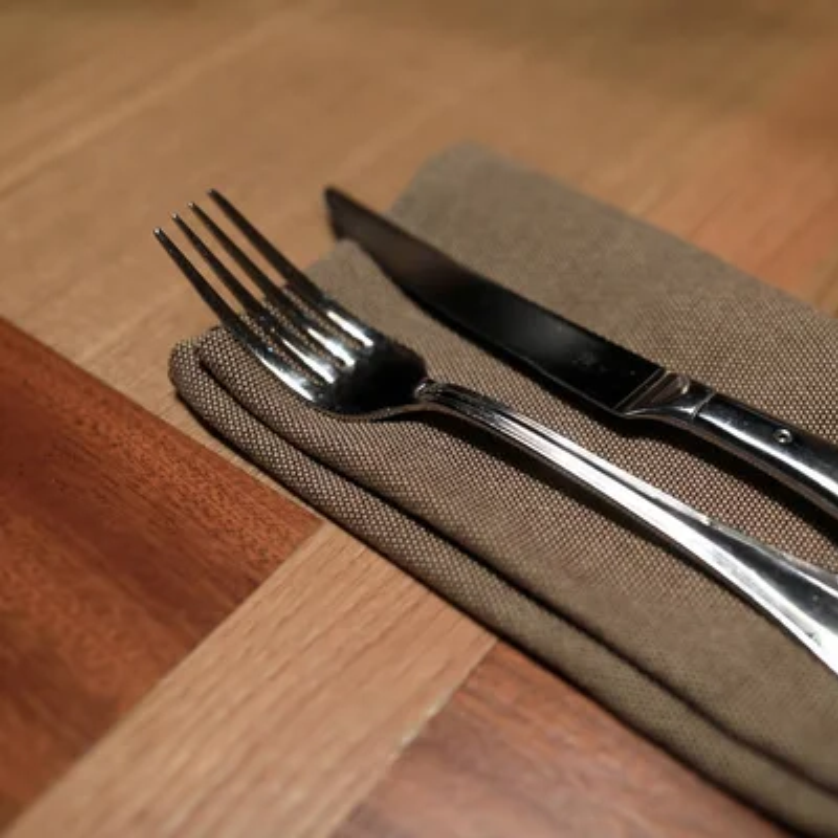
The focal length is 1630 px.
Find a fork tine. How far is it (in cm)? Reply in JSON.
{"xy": [237, 323], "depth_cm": 36.8}
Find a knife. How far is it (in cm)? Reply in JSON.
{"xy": [772, 447], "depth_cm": 33.4}
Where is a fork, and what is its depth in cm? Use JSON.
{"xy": [401, 386], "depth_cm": 35.8}
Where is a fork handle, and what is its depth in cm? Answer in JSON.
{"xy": [755, 570], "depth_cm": 32.6}
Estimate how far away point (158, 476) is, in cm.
36.0
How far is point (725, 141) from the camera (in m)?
0.456
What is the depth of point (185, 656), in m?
0.331
